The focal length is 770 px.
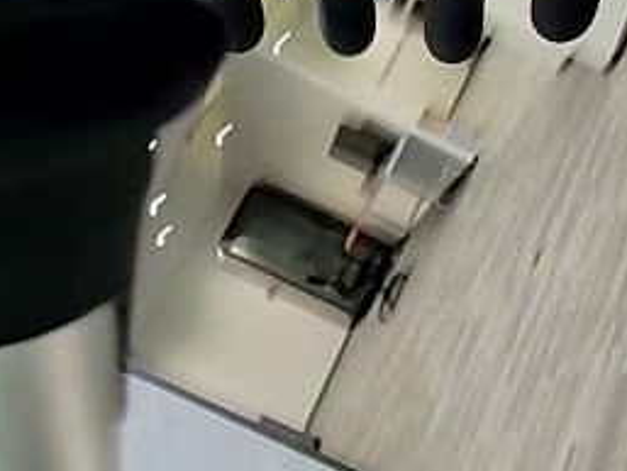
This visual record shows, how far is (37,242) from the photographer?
6.4 cm

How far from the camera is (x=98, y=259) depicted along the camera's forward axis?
0.068m

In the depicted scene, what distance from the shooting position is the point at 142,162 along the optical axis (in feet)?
0.224

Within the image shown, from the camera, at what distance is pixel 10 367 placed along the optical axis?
0.068 meters
